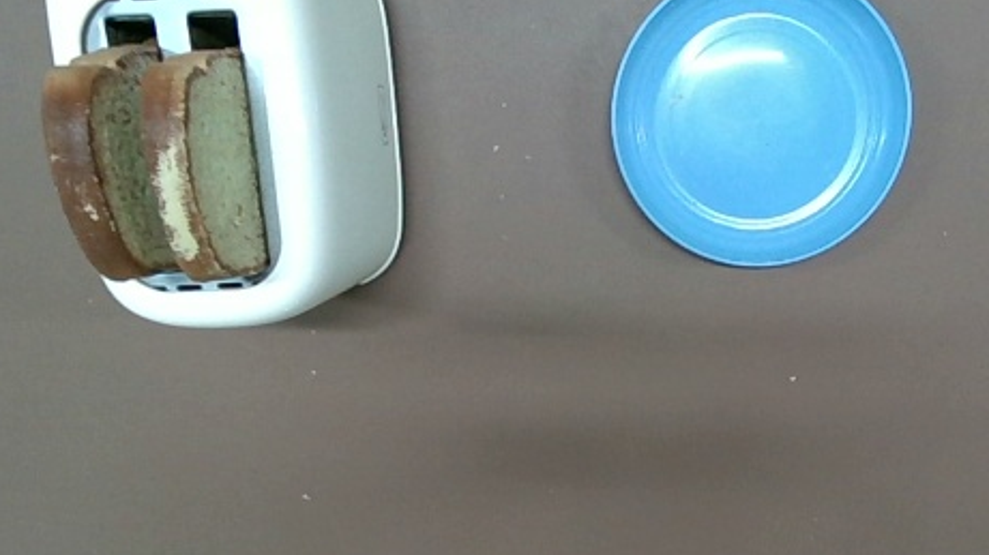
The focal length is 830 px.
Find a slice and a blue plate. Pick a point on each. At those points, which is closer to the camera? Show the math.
Slice: pixel (198, 129), depth ≈ 36.2 cm
Blue plate: pixel (762, 101), depth ≈ 55.9 cm
Compare the depths: 36.2 < 55.9
Closer: slice
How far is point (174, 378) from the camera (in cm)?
61.1
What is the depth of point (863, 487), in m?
0.627
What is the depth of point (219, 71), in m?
0.387
